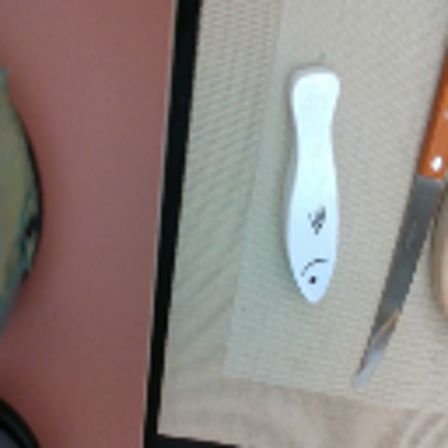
Can you measure the board near x=264, y=211 to the fish near x=313, y=183? Reply in plain English. -> roughly 0.035 metres
the fish near x=313, y=183 how wide
Reply in plain English. -> roughly 0.028 metres
What's the distance to the fish near x=313, y=183 from the camera position? Reply in plain English. -> I'd say 0.262 metres.
